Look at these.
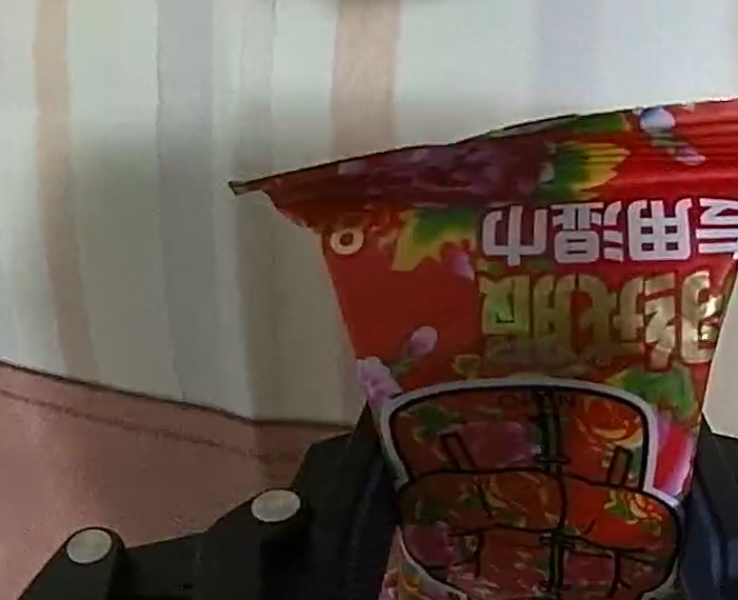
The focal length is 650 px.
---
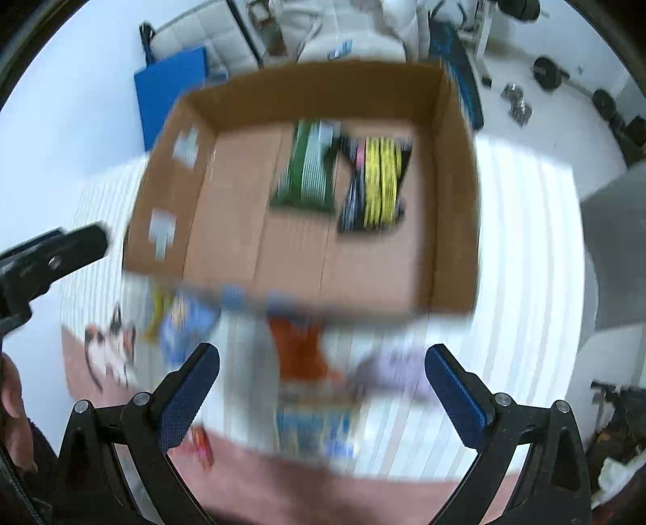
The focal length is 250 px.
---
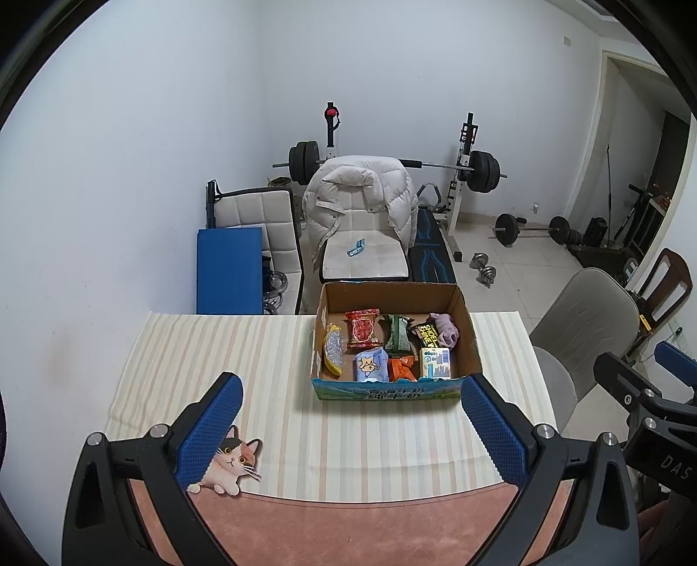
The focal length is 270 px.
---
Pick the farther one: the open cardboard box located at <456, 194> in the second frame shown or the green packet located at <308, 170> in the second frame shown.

The green packet

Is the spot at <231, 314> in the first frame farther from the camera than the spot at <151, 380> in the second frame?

Nope

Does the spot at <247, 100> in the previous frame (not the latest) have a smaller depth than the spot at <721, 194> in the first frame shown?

Nope

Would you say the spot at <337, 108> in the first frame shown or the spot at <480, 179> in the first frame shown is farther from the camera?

The spot at <337, 108> in the first frame shown

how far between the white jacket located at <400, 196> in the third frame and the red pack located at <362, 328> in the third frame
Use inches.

36 in

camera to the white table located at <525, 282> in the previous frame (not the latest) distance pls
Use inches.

8 in

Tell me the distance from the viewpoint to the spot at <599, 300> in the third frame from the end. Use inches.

3 in

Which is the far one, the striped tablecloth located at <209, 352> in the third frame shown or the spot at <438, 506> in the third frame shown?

The striped tablecloth located at <209, 352> in the third frame shown

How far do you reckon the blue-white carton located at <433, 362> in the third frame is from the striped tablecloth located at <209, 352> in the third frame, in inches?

21 in

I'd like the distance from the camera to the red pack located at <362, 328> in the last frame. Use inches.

24 in

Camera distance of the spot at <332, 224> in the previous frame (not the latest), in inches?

10 in

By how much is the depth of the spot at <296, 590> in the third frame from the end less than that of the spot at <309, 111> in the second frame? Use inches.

7 in

